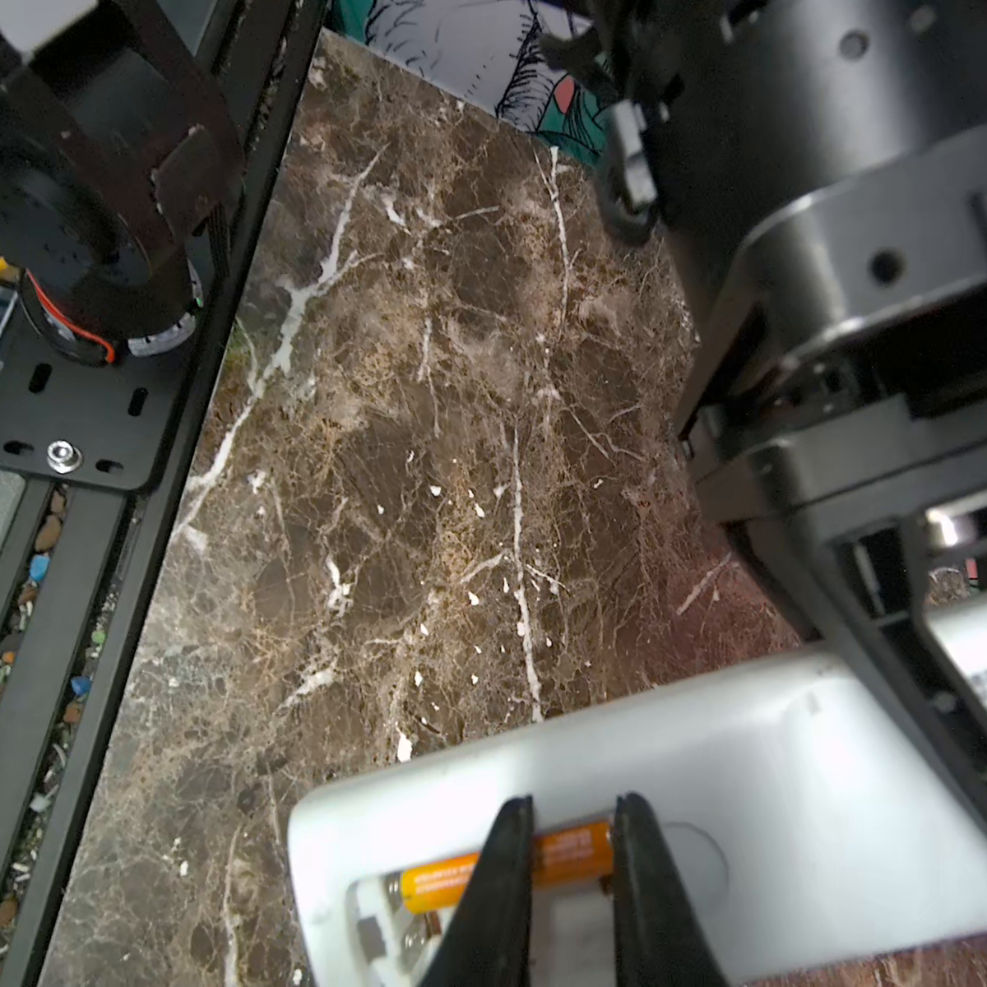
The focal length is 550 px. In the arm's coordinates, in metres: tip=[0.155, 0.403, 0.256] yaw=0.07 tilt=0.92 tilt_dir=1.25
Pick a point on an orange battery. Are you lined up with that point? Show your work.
Orange battery: pixel (572, 854)
Where the gripper would land if lowered vertically: (554, 824)
Gap right in the picture ≈ 0.004 m
Gap up in the picture ≈ -0.004 m
Picture right, in the arm's axes = (cos(yaw), sin(yaw)) = (cos(0.07), sin(0.07)) = (0.998, 0.070)
Picture up, in the arm's axes = (-sin(yaw), cos(yaw)) = (-0.070, 0.998)
Move = gap right × picture right + gap up × picture up = 0.004 × (0.998, 0.070) + (-0.004) × (-0.070, 0.998) = (0.004, -0.004) m
Target = tip + move = (0.155, 0.403) + (0.004, -0.004) = (0.159, 0.399) m
Length of the move = √(0.004² + (-0.004)²) = 0.006 m
Lined up (within 0.02 m)? 0.006 < 0.02, so yes
